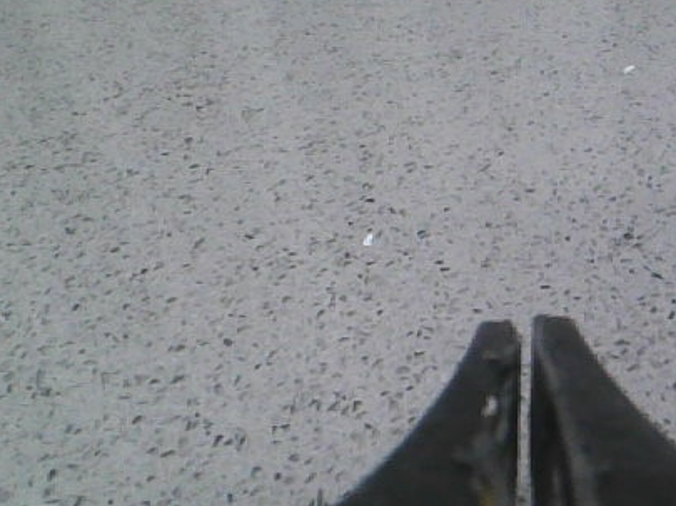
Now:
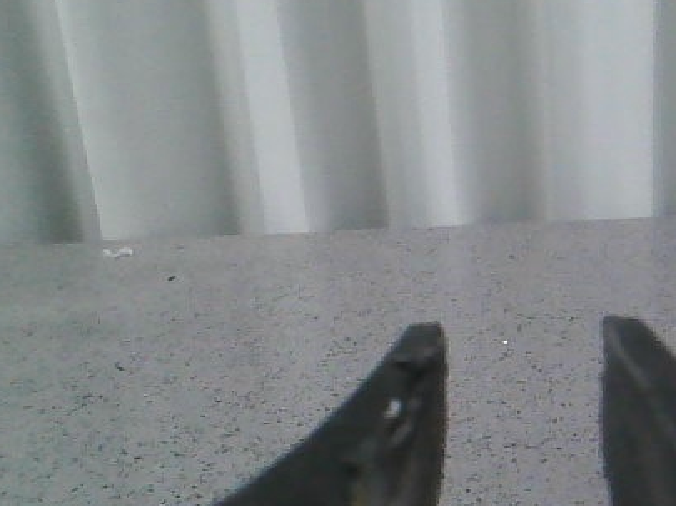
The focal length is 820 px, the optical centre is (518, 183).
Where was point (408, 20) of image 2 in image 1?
out of view
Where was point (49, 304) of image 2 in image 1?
out of view
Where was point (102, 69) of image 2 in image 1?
out of view
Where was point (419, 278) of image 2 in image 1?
out of view
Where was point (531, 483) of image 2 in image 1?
[465, 15]
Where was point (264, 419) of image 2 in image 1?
out of view
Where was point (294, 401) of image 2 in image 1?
out of view
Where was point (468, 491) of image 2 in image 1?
[398, 23]
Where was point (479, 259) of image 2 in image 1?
out of view
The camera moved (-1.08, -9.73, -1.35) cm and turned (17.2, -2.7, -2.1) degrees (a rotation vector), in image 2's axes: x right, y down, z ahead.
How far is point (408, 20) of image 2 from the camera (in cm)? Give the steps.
In image 1: out of view, so can't triangulate
Estimated depth ≈ 66.0 cm
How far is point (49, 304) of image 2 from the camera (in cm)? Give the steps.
In image 1: out of view, so can't triangulate
Estimated depth ≈ 57.2 cm
